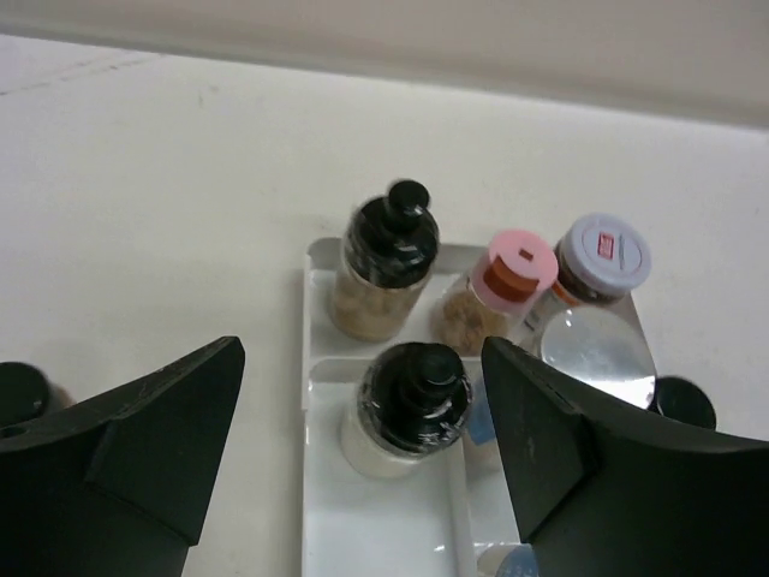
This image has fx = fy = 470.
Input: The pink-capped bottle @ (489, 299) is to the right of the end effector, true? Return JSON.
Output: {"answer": true}
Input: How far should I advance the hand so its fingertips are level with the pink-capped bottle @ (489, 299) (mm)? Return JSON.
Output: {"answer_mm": 109}
